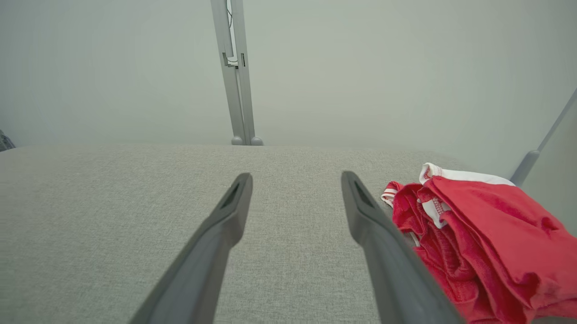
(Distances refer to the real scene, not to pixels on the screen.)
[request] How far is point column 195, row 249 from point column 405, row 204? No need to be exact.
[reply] Roughly 27 centimeters in a straight line.
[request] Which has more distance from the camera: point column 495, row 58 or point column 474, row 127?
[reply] It would be point column 474, row 127.
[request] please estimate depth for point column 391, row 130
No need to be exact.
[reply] Roughly 71 centimeters from the viewpoint.
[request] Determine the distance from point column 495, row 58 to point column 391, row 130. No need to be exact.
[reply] Just about 32 centimeters.
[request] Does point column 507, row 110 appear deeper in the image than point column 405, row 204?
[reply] yes
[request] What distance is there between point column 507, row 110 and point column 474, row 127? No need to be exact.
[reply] Somewhere around 10 centimeters.
